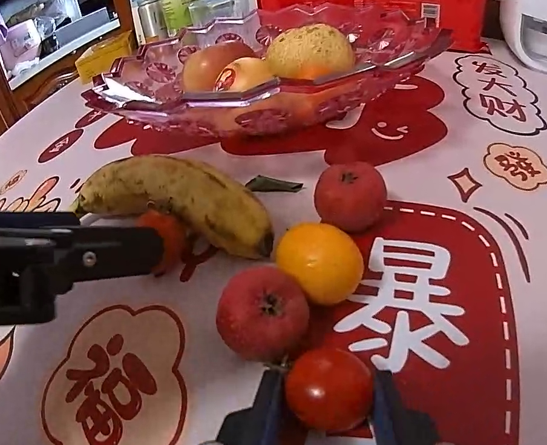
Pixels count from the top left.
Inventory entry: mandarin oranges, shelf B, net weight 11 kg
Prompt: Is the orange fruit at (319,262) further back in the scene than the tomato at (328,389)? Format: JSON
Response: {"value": true}

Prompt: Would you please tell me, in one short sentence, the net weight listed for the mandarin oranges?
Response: The listed net weight is 11 kg.

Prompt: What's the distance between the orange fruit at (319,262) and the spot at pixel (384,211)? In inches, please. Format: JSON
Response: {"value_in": 3}

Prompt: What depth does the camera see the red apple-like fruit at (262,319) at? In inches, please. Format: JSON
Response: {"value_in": 5}

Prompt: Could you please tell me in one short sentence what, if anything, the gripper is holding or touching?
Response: The gripper has a small, shiny red tomato between its dark fingers.

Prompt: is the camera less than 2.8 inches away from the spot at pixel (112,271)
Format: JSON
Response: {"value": false}

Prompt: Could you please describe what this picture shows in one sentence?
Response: A dark gripper is at work over a table with a red and white patterned covering, where a banana and several small round fruits lie in front of a pink, clear bowl of fruit.

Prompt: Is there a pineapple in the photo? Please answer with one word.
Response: No

